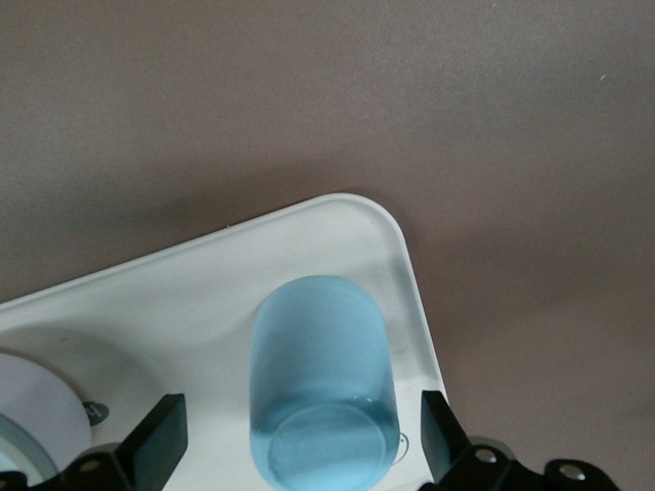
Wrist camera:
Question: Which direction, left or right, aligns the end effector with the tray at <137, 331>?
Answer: left

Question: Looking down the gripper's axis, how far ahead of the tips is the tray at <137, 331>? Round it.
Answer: About 0.05 metres along the axis.

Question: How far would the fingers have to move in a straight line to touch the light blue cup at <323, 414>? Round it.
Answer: The light blue cup at <323, 414> is 0.03 metres away.

